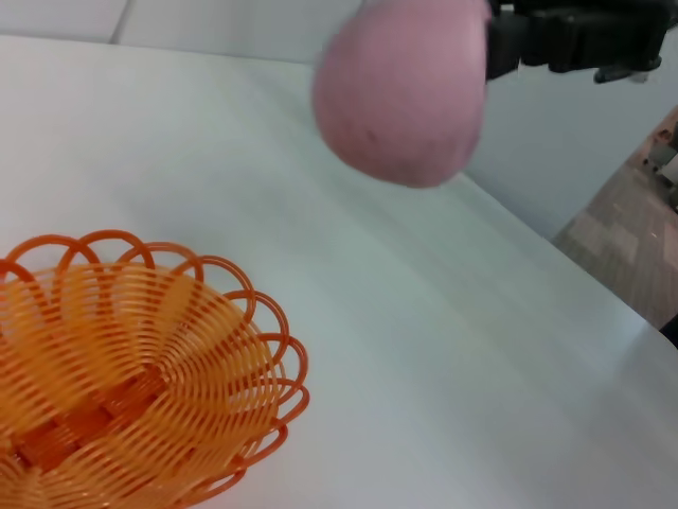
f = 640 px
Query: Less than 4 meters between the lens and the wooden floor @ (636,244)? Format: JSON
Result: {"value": true}
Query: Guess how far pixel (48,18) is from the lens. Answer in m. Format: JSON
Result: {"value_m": 0.459}
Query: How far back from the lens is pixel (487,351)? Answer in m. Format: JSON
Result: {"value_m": 0.468}
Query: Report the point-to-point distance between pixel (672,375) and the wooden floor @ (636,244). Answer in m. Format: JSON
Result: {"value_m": 2.230}
